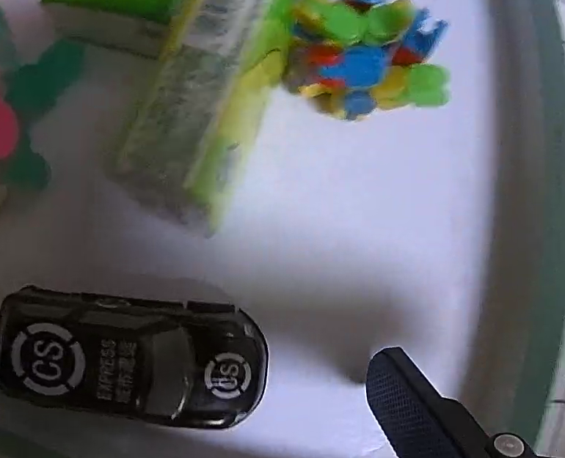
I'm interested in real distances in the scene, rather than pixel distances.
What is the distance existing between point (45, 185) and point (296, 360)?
7.8 centimetres

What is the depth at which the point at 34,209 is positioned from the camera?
0.342 ft

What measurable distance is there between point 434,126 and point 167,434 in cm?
10.8

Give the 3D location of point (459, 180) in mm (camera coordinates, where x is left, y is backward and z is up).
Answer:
(-51, -120, 12)

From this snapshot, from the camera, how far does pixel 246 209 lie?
111 mm

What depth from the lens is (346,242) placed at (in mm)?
113

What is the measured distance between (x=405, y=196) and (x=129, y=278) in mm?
74

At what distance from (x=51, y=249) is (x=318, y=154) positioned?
2.87 inches

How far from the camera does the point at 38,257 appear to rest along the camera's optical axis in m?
0.103

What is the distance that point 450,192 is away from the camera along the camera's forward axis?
12.0 cm

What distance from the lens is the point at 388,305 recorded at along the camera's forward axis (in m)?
0.112

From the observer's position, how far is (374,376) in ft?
0.337

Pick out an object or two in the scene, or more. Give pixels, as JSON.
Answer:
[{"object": "black toy car", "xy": [133, 367]}]

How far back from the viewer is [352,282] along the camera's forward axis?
0.112 metres

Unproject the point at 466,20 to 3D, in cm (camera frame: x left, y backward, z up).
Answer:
(-6.5, -13.1, 6.6)
